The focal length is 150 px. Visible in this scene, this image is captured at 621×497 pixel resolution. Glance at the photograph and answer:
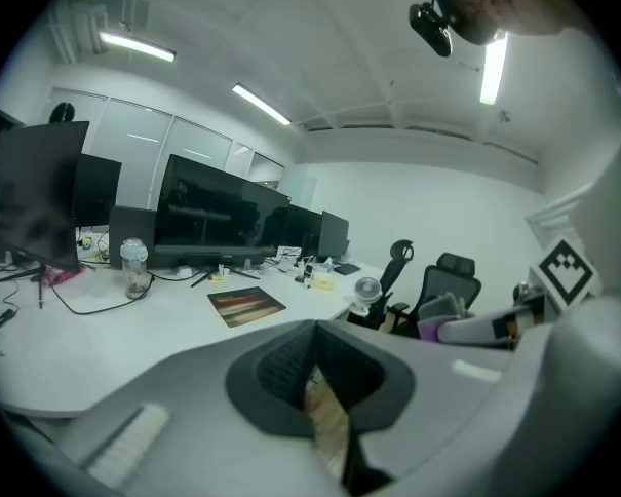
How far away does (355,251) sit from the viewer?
2.873m

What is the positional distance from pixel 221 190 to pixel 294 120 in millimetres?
3982

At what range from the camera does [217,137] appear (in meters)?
2.346

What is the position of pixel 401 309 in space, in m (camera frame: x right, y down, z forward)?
(0.734, 0.497, 1.101)

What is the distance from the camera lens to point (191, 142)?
2.035m

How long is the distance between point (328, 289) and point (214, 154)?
10.684ft

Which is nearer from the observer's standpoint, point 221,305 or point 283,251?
point 221,305

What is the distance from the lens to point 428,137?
2.230 m

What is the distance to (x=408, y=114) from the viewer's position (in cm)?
213.0

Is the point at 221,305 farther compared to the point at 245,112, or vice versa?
the point at 245,112

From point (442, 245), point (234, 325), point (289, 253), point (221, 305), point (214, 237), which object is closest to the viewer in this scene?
point (234, 325)

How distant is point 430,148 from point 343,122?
216.5cm

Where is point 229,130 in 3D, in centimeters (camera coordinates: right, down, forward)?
(-165.0, -237.5, 246.1)

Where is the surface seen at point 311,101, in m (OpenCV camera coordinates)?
(0.017, -2.956, 2.383)

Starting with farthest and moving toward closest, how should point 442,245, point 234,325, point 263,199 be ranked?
point 442,245
point 263,199
point 234,325

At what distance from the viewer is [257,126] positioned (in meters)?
2.850

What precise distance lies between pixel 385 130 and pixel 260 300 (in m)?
3.987

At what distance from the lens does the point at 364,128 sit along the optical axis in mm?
2980

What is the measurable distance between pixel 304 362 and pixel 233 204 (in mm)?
681

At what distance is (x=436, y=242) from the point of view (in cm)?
214.3

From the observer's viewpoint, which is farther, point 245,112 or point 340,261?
point 245,112

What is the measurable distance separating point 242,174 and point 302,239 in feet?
8.570

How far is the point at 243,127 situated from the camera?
8.691 feet
